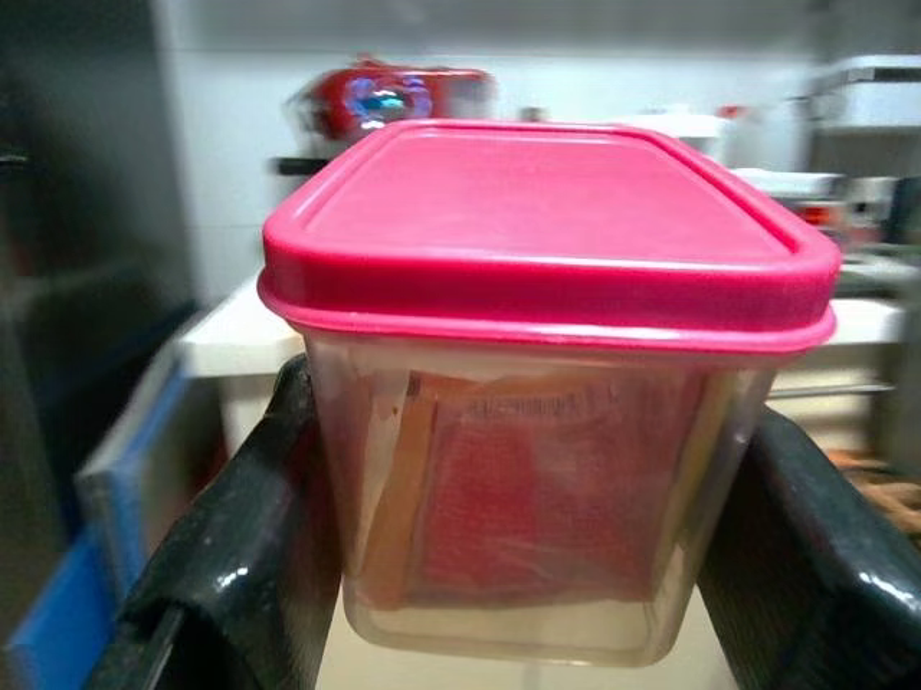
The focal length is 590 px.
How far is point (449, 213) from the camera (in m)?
0.07
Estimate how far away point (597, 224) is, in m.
0.07
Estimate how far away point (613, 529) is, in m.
0.07
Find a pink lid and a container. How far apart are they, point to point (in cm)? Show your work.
Pink lid: pixel (481, 230), depth ≈ 6.1 cm
Container: pixel (549, 316), depth ≈ 5.6 cm
Difference in the image plane ≈ 1.1 cm
Depth difference = 6.1 - 5.6 = 0.5 cm
Distance = sqrt(difference in the image plane^2 + depth difference^2) = sqrt(1.1^2 + 0.5^2) = 1.2 cm
